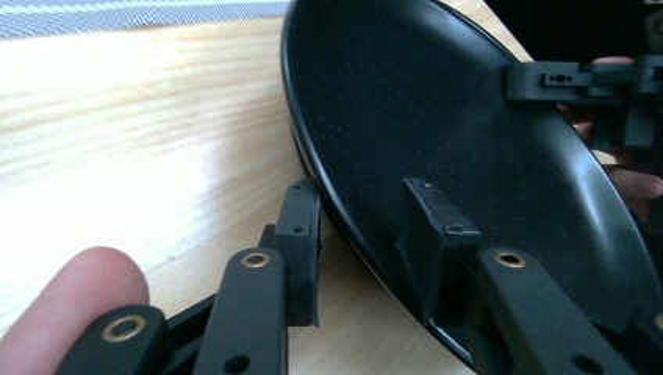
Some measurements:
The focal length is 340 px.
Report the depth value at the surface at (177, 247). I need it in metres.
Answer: About 0.122 metres
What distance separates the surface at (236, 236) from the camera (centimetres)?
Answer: About 13.4 centimetres
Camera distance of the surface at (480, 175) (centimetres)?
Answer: About 18.9 centimetres
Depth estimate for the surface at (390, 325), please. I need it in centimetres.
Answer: About 14.9 centimetres
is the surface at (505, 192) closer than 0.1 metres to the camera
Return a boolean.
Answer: False
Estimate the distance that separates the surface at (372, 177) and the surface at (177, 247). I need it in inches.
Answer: About 3.1 inches
